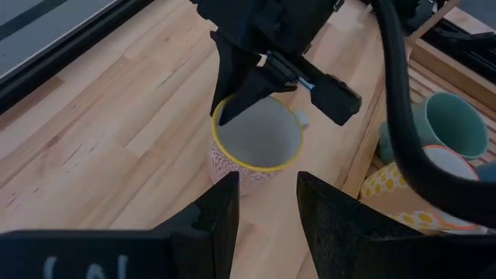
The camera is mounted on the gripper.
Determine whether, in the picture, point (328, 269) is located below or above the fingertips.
Below.
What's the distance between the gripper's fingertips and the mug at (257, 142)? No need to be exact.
~13cm.
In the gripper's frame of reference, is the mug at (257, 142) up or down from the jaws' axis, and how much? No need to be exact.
Down by 3cm.
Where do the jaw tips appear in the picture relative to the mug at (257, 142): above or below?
Below.
